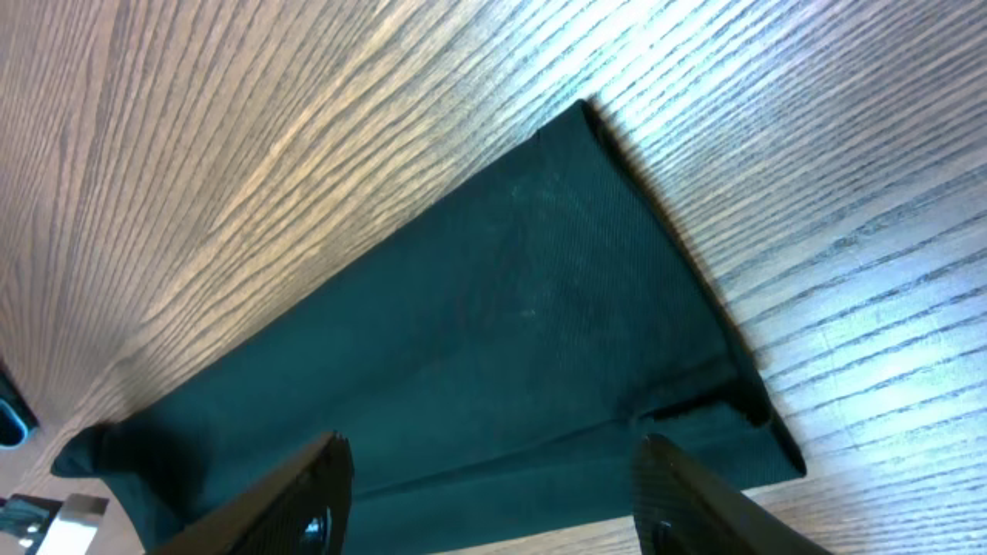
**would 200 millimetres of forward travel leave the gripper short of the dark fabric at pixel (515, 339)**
No.

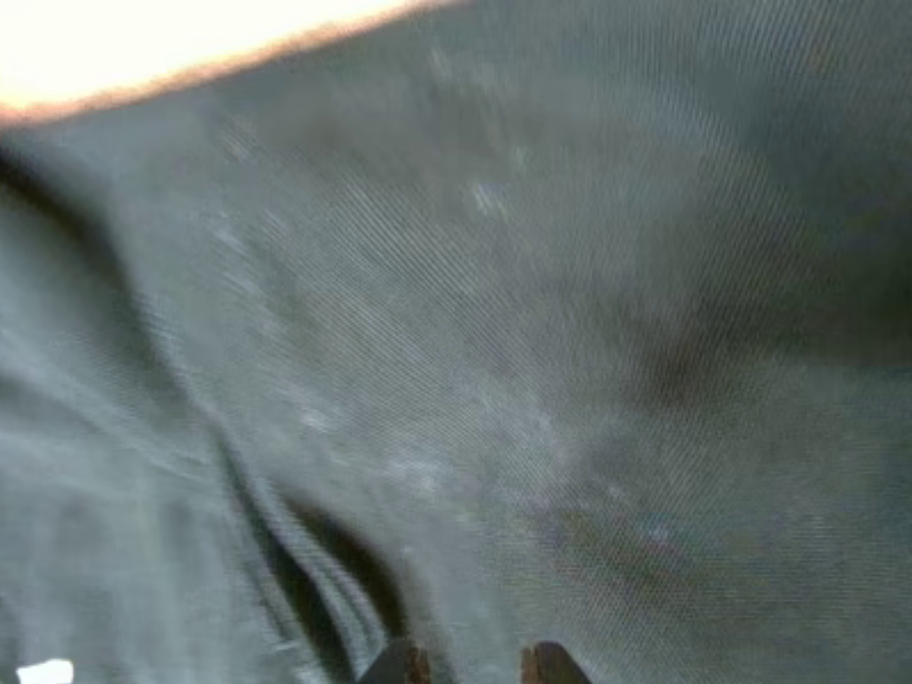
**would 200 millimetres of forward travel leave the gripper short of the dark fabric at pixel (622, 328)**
No.

